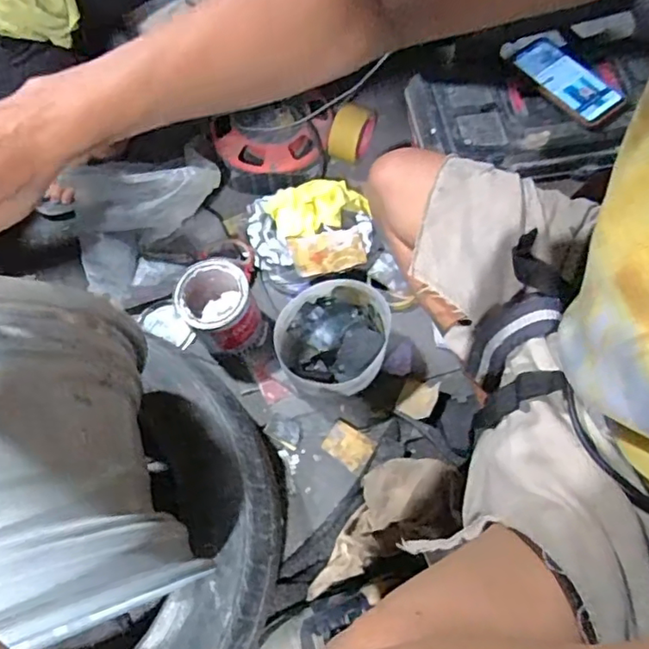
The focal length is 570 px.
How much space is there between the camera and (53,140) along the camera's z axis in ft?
1.109

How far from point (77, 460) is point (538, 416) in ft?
1.200

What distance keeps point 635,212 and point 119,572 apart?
39.7 centimetres

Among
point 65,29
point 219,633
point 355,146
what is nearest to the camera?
point 219,633

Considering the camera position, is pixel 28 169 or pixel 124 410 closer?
pixel 28 169

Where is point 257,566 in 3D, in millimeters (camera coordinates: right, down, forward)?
(-74, 266, 624)

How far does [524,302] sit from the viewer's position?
1.691 ft

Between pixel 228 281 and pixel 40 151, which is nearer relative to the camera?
pixel 40 151

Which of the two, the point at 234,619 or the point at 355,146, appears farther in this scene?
the point at 355,146

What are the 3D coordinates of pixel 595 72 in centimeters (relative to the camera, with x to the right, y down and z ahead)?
(39.2, -36.3, 81.4)

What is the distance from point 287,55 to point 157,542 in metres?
0.366

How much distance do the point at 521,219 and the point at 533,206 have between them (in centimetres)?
3.0

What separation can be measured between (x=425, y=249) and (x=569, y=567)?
0.405 metres

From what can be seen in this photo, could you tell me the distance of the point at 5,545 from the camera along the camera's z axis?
34.7 cm

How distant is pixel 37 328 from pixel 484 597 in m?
0.368

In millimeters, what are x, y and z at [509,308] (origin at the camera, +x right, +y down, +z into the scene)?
(172, -15, 525)

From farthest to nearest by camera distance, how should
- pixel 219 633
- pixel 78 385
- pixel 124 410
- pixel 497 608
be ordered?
1. pixel 219 633
2. pixel 124 410
3. pixel 78 385
4. pixel 497 608

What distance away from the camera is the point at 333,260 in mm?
884

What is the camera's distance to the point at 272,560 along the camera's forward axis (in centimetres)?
66.1

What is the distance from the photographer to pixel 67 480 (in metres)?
0.414

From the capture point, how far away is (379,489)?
73.9 cm

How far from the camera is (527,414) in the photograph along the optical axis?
18.96 inches

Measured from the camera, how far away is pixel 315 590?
723 millimetres
